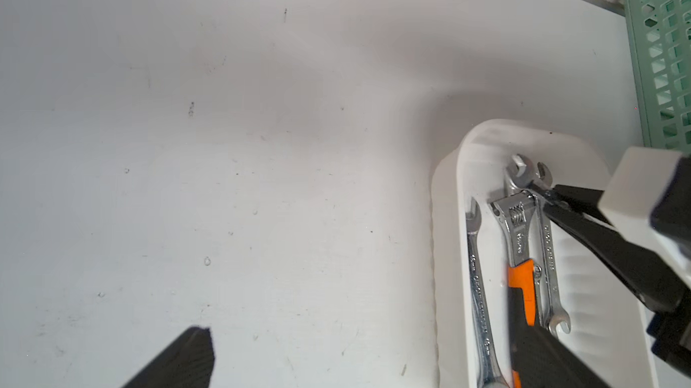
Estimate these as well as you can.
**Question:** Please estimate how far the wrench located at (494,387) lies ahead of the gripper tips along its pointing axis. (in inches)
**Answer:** 4.0 inches more.

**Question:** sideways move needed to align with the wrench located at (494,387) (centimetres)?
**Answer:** That's 10.5 centimetres to the right.

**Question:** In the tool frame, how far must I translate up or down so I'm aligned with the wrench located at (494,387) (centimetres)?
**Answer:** Move the gripper 20.3 centimetres down.

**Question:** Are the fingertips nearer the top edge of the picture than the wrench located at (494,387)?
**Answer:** Yes.

